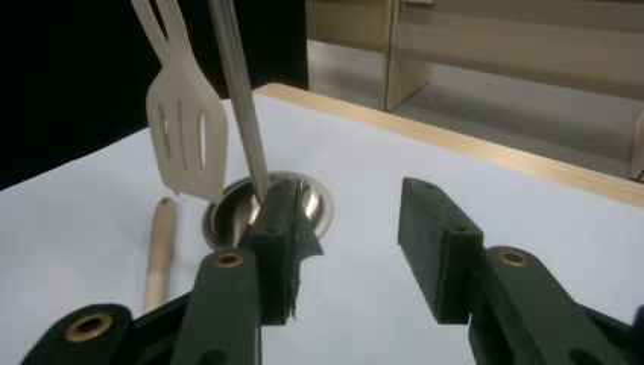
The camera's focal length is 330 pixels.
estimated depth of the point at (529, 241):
0.330 m
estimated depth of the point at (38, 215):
0.382 m
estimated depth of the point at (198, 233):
0.358 m
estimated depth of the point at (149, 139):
0.504 m
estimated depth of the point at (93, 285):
0.307 m
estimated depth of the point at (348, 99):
2.041 m
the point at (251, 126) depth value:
0.304 m
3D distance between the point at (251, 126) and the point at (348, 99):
1.812 m
